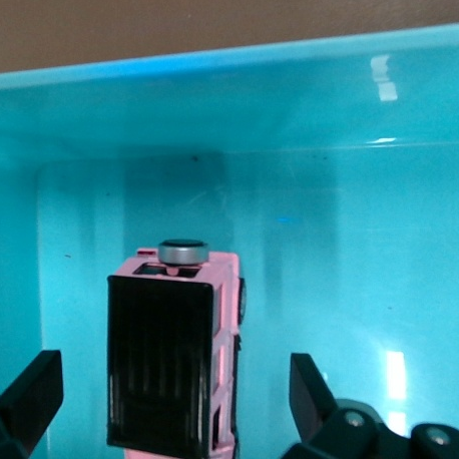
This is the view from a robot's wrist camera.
What's the z-distance of the jeep at pixel (x=172, y=370) from the camera? Measure in inches.
5.7 inches

